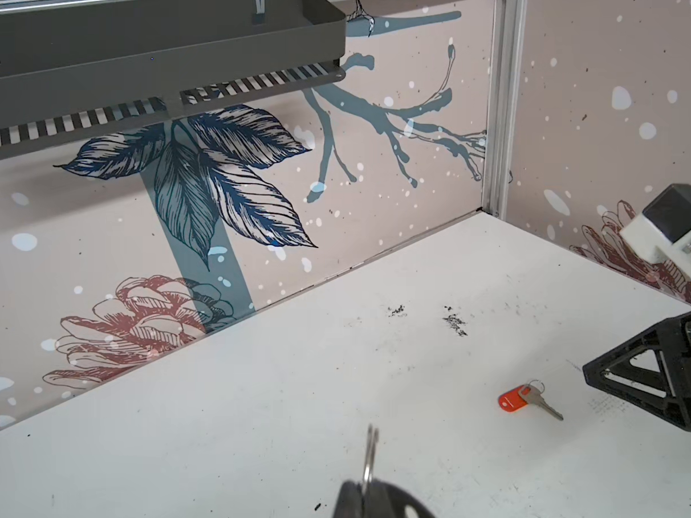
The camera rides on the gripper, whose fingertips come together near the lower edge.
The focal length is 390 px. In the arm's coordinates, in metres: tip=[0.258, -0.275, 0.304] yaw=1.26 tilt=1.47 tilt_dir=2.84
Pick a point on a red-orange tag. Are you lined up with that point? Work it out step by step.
Red-orange tag: pixel (511, 401)
Where the gripper would land if lowered straight down: below the picture
Offset right in the picture ≈ 0.161 m
Offset up in the picture ≈ 0.259 m
Picture right, in the arm's axes = (cos(yaw), sin(yaw)) = (cos(1.26), sin(1.26)) = (0.306, 0.952)
Picture up, in the arm's axes = (-sin(yaw), cos(yaw)) = (-0.952, 0.306)
Move = offset right × picture right + offset up × picture up = 0.161 × (0.306, 0.952) + 0.259 × (-0.952, 0.306) = (-0.197, 0.233) m
Goal = tip + move = (0.258, -0.275) + (-0.197, 0.233) = (0.061, -0.042) m
Distance to move = √((-0.197)² + 0.233²) = 0.305 m
Lined up (within 0.02 m)? 0.305 ≥ 0.02, so no
